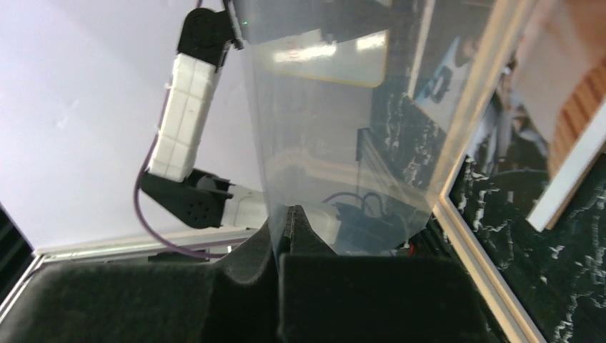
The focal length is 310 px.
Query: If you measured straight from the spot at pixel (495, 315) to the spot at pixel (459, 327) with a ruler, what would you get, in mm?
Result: 381
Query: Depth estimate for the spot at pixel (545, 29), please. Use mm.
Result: 255
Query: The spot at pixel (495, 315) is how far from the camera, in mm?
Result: 329
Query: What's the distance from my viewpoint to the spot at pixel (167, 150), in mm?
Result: 434
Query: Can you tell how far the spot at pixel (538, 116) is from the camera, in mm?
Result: 268
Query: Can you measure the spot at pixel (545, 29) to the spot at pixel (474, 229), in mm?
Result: 229
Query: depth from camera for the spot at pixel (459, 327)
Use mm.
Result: 29
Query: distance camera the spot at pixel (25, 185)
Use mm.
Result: 781
